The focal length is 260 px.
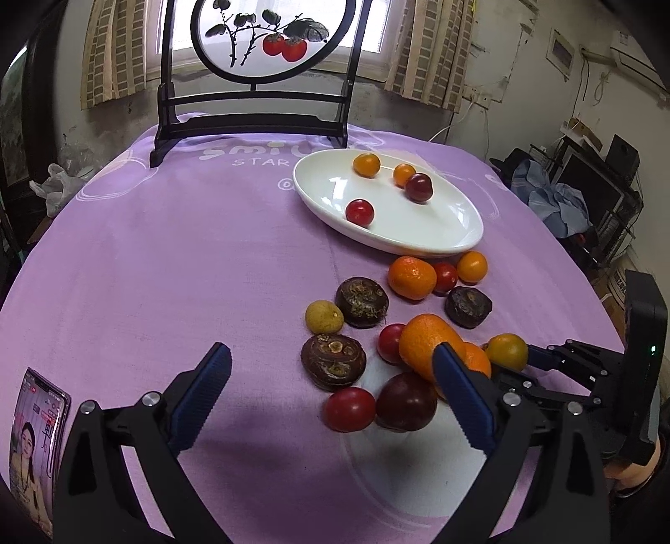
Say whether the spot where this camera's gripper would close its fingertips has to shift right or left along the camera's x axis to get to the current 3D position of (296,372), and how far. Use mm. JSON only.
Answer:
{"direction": "left", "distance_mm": 23}

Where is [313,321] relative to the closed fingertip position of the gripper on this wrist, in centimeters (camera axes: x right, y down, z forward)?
(-1.2, -0.3, 4.9)

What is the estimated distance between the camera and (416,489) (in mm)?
116

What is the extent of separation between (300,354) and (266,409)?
1.86 inches

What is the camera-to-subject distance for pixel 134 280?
0.610 feet

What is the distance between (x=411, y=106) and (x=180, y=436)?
1.267 metres

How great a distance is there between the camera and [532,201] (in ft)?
2.727

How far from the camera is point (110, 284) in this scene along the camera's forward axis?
176 millimetres

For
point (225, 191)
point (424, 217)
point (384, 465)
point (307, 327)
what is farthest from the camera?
point (424, 217)

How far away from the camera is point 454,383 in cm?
8.7

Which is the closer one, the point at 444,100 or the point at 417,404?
the point at 417,404

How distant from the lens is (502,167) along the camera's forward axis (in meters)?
1.010

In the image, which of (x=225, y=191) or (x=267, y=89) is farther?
(x=267, y=89)

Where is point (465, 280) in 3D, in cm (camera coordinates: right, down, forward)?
(14.7, 0.5, 25.4)

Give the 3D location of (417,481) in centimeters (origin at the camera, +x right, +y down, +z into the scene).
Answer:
(5.6, 13.4, 12.0)

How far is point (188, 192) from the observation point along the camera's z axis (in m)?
0.286

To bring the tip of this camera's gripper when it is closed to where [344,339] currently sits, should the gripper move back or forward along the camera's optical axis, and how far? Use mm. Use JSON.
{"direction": "forward", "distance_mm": 40}

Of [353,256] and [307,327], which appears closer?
[307,327]

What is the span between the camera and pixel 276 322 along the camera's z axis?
0.190 m

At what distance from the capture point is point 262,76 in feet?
1.098

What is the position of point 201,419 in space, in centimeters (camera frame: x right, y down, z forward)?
(-4.8, 5.3, 7.6)

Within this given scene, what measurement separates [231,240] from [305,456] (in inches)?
7.96

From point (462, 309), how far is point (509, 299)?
0.347ft

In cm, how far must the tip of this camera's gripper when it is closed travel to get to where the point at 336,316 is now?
5.1

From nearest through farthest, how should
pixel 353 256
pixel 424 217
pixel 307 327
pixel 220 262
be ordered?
pixel 307 327 → pixel 220 262 → pixel 353 256 → pixel 424 217

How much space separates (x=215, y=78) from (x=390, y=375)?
1.143 m

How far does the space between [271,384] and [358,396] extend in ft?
0.190
